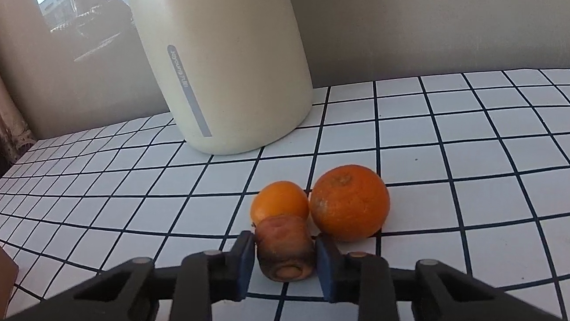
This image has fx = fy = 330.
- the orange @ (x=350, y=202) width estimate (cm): 4.1
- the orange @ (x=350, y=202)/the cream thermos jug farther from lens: cream thermos jug
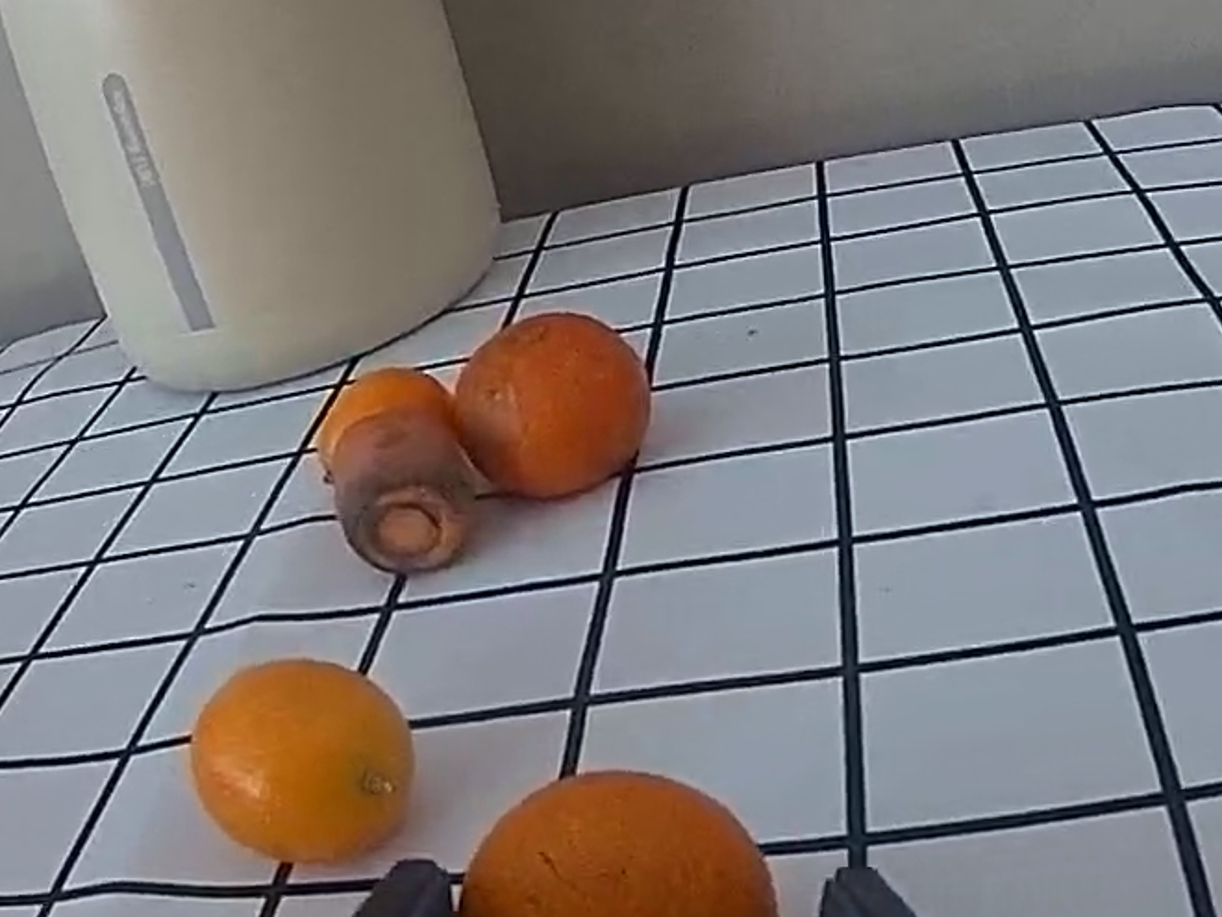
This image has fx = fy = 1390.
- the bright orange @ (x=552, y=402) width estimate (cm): 4.2
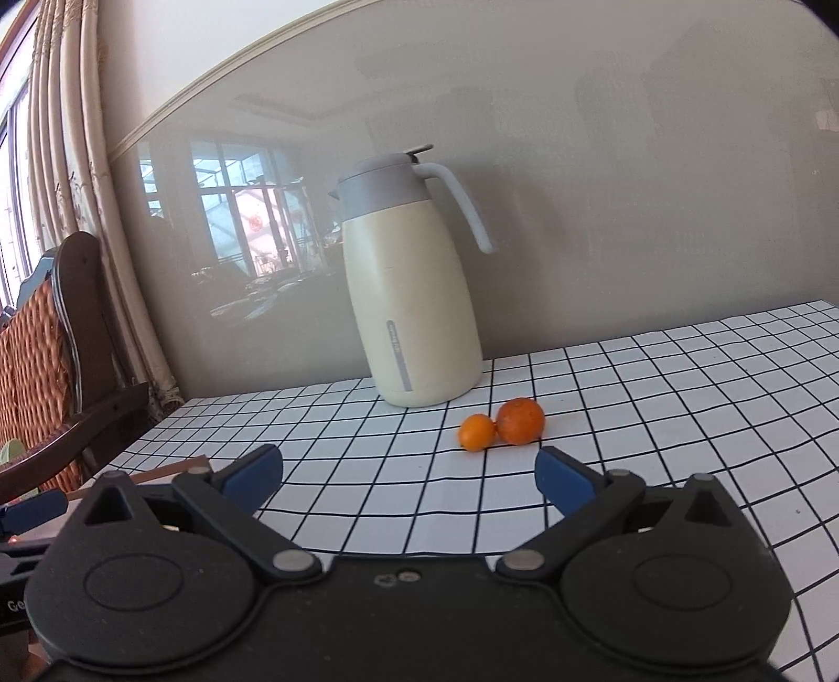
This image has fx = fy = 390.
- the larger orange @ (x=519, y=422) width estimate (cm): 4.1
